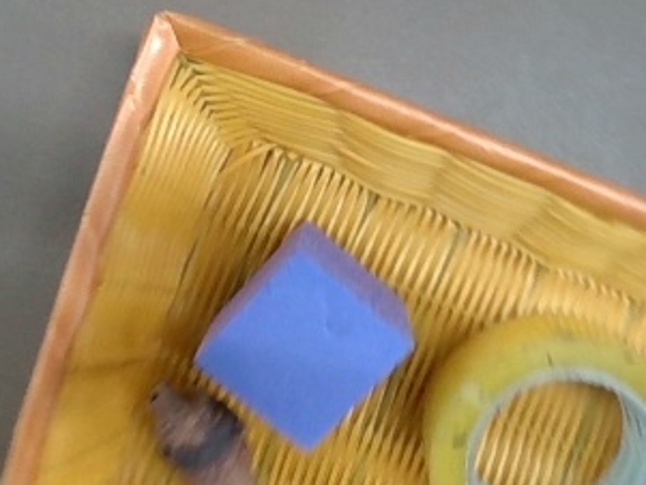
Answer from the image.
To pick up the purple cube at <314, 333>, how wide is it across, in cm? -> 7.2 centimeters
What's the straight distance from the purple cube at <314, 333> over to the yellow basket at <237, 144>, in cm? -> 9.4 centimeters
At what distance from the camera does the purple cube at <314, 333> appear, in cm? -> 31.6 centimeters
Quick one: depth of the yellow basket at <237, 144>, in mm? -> 356 millimeters
